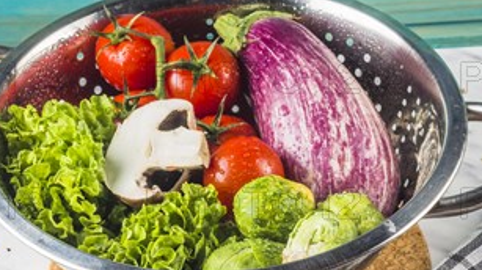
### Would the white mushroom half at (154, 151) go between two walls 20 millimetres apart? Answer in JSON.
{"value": false}

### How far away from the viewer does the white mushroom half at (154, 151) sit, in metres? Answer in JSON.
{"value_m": 0.889}

